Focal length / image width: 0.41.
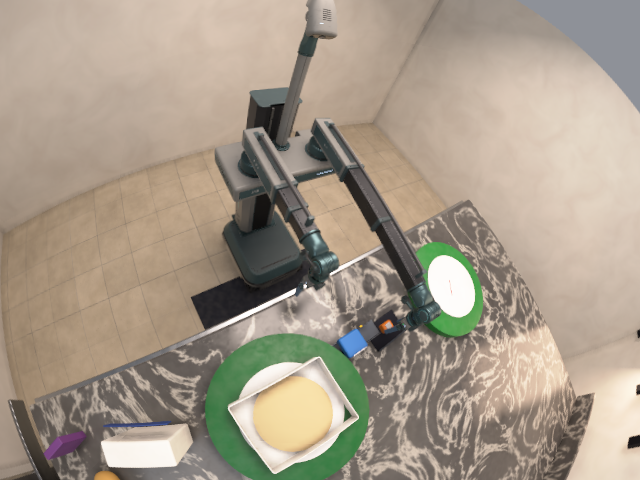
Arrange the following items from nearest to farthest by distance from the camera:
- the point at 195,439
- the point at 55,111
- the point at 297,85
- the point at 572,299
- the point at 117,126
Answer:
the point at 195,439, the point at 297,85, the point at 55,111, the point at 117,126, the point at 572,299

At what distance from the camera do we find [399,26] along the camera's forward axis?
2.12 meters

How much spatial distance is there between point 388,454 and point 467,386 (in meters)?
0.55

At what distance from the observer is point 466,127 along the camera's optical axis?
2460 mm

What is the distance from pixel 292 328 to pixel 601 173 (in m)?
2.93

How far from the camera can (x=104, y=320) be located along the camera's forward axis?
54.98 inches

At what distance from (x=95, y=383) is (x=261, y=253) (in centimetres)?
133.4

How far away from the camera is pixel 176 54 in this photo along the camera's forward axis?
139.1 centimetres

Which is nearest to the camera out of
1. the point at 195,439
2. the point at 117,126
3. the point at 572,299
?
the point at 195,439

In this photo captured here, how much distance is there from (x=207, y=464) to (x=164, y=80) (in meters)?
2.39

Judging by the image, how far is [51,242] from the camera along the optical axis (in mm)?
1448

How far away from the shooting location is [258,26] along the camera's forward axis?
5.080ft

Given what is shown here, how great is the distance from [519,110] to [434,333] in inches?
94.97

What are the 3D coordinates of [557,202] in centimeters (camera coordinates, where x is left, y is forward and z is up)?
(-242.7, 184.8, 38.3)

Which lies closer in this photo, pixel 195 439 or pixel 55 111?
pixel 195 439

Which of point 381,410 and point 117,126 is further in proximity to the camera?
point 117,126

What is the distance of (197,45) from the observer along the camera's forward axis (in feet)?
4.69

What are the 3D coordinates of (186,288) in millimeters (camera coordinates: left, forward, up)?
(997, 1742, -362)

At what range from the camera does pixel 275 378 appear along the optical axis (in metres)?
0.80

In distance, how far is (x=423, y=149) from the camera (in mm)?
3082

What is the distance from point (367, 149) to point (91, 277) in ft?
10.90

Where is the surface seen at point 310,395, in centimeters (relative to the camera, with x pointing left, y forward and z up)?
(3.2, 77.0, -52.5)
